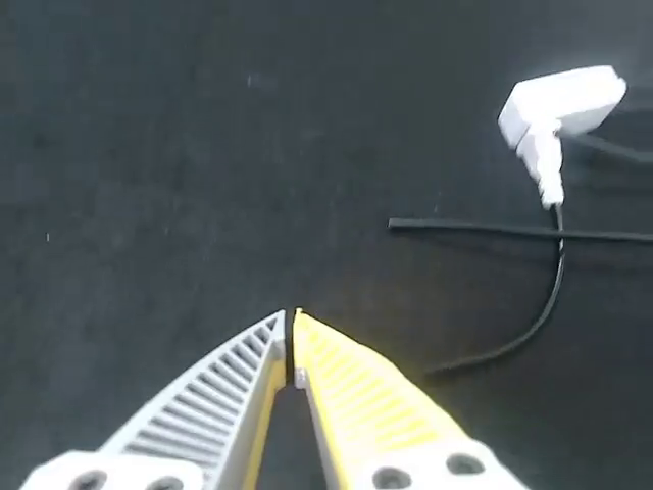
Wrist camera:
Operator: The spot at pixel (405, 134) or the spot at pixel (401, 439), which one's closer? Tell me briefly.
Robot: The spot at pixel (401, 439), I think.
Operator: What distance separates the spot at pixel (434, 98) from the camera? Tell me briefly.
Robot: That's 24.6 cm.
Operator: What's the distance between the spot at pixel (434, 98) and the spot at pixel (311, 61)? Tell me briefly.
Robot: My estimate is 6.8 cm.
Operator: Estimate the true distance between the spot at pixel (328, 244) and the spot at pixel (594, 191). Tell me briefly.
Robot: Approximately 13.8 cm.
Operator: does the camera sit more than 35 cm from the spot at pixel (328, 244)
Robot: Nope.
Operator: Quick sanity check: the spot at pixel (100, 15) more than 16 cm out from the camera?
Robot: Yep.
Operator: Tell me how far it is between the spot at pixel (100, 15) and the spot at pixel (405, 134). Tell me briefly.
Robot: Approximately 17.1 cm.
